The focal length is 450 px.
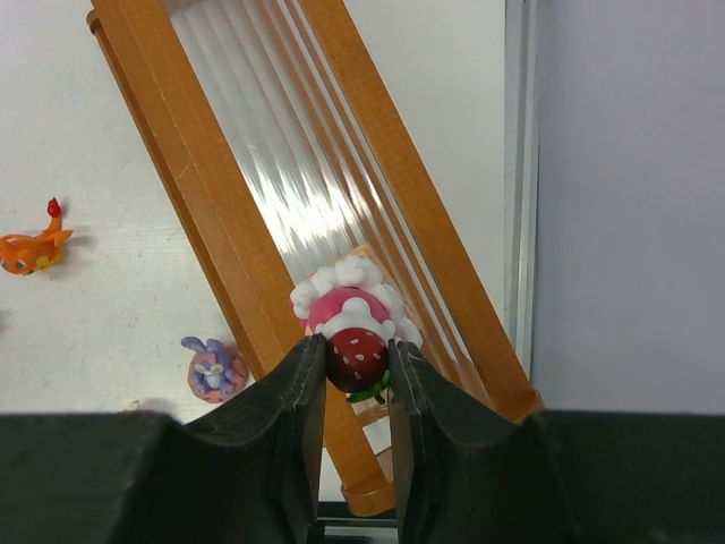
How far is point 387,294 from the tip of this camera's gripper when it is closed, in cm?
2.2

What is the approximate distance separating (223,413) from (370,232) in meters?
0.16

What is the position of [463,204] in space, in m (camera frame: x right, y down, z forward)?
(0.122, -0.077, 0.524)

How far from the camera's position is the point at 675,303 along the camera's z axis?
0.34 m

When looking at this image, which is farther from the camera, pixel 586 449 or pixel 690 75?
pixel 690 75

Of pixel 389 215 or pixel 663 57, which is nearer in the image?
pixel 389 215

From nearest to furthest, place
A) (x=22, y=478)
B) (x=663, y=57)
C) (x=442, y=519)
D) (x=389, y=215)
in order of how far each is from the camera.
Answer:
(x=22, y=478)
(x=442, y=519)
(x=389, y=215)
(x=663, y=57)

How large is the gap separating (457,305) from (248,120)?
0.467 feet

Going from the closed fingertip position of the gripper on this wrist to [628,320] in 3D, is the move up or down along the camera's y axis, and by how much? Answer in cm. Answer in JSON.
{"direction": "down", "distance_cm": 2.6}

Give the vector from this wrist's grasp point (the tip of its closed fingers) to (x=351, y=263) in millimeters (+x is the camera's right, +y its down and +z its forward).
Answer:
(0, -21, 20)

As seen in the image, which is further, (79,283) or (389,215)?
(79,283)

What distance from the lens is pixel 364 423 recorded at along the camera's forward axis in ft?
0.74

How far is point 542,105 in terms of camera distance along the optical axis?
1.834 feet

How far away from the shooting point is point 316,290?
16.9cm

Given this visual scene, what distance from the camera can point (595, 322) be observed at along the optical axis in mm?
448

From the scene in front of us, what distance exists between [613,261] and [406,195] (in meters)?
0.30

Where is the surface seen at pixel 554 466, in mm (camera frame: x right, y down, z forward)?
(14, 15, 33)

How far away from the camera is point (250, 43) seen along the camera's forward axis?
234 millimetres

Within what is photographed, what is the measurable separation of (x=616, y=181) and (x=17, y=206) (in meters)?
0.64

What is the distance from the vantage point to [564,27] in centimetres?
53.5

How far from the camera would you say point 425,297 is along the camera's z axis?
232 millimetres

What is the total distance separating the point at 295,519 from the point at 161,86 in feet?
0.70

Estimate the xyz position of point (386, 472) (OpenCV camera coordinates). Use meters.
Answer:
(0.013, 0.097, 0.215)

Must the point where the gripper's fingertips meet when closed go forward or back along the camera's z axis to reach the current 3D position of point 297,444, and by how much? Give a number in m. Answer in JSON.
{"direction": "back", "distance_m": 0.069}

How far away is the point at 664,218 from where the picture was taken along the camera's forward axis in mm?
362

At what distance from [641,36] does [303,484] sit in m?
0.48

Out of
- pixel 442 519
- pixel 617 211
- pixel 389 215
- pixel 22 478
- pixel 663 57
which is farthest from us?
pixel 617 211
